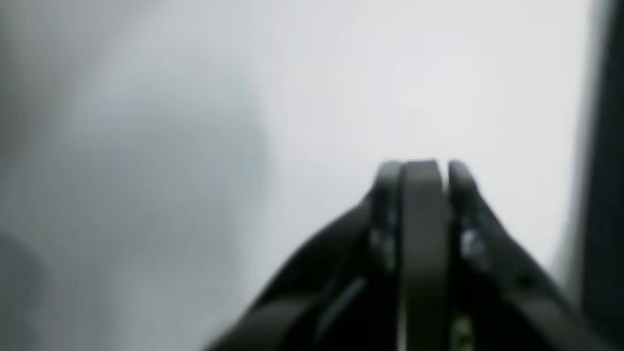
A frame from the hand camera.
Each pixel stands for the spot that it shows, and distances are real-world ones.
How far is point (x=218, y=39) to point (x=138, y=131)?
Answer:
5.2 cm
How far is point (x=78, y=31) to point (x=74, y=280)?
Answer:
11.4 cm
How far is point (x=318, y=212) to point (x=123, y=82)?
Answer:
11.3 cm
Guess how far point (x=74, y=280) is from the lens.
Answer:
26.0 cm
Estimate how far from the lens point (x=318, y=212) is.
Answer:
21.5 cm
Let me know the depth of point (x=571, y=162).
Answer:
17.7 cm
